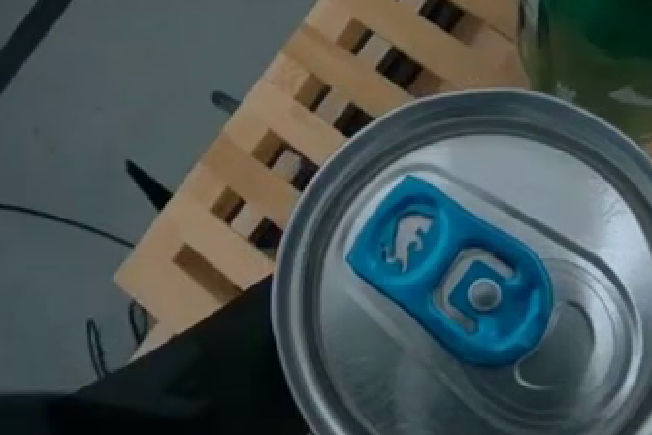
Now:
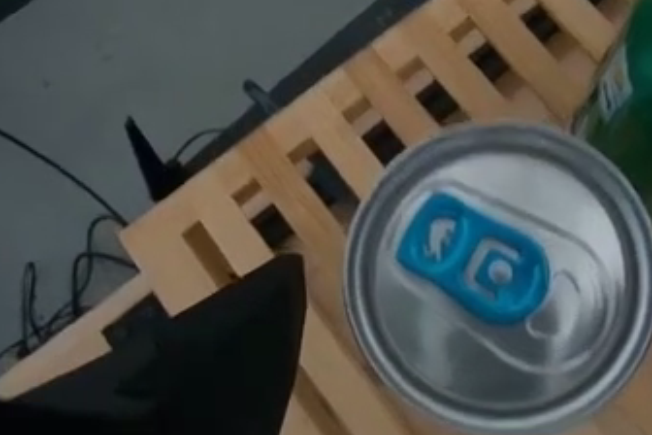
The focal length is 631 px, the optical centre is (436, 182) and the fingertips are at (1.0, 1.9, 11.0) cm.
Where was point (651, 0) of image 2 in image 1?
out of view
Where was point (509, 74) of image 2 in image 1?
[465, 19]
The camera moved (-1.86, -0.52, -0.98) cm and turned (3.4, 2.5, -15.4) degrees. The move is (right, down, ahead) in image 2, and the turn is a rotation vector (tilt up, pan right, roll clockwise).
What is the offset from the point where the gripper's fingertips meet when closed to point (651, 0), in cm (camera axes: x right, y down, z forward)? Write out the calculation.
In image 1: out of view, so can't triangulate
Depth ≈ 13.4 cm
Right of the camera = (x - centre x) × depth / focal length = (651 - 436) × 13.4 / 631 = 4.6 cm
Down from the camera = (y - centre y) × depth / focal length = (0 - 182) × 13.4 / 631 = -3.9 cm
From the fingertips = (right, down, depth) - fingertips = (4.6, -3.9, 13.4) - (1.0, 1.9, 11.0) = (3.6, -5.8, 2.4) cm
Between the fingers? no
